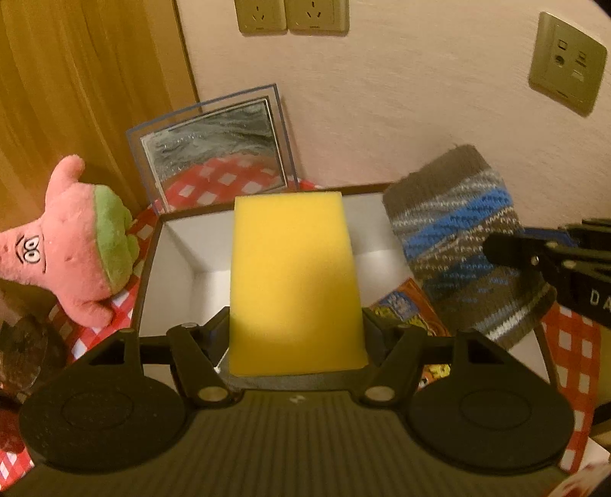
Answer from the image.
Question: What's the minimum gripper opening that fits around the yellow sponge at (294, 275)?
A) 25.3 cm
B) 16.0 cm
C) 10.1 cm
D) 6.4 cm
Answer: D) 6.4 cm

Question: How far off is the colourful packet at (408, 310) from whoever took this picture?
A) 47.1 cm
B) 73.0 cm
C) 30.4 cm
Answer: C) 30.4 cm

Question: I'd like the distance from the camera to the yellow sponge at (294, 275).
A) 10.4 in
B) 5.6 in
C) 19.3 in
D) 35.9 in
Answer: B) 5.6 in

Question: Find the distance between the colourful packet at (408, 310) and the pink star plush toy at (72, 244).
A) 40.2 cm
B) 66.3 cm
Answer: A) 40.2 cm

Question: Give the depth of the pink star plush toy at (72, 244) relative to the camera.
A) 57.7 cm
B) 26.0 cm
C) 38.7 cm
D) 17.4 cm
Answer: B) 26.0 cm

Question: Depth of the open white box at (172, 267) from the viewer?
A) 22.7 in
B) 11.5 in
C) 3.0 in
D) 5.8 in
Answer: B) 11.5 in

